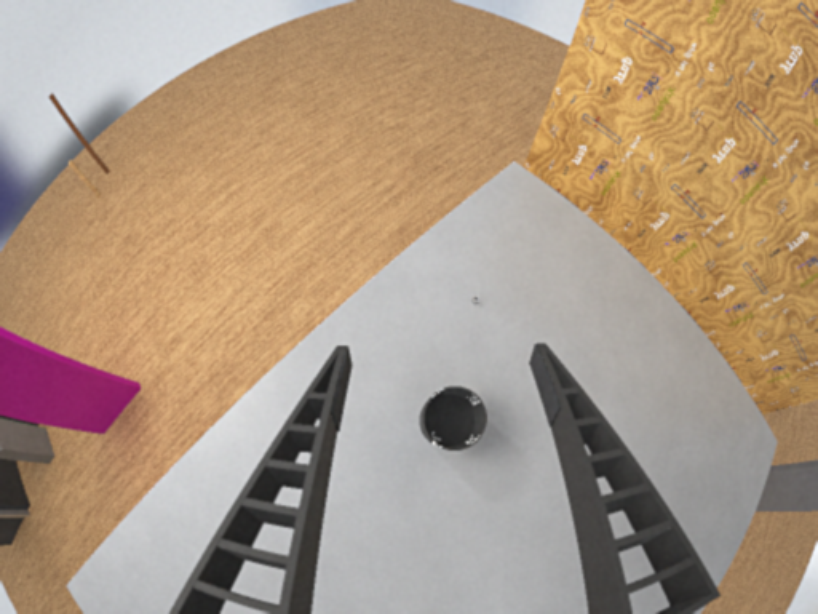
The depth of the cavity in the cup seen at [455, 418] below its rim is 5 centimetres.
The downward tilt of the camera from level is 68°.
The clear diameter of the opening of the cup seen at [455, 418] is 6 centimetres.
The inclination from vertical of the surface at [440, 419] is 90°.
